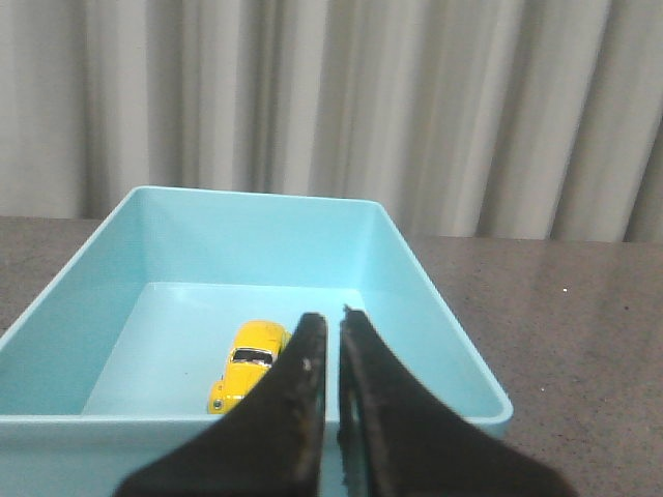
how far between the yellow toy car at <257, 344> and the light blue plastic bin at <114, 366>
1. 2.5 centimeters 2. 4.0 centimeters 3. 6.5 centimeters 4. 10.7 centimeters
4

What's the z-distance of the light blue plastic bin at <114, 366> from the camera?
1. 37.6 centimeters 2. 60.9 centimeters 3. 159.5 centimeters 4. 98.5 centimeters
1

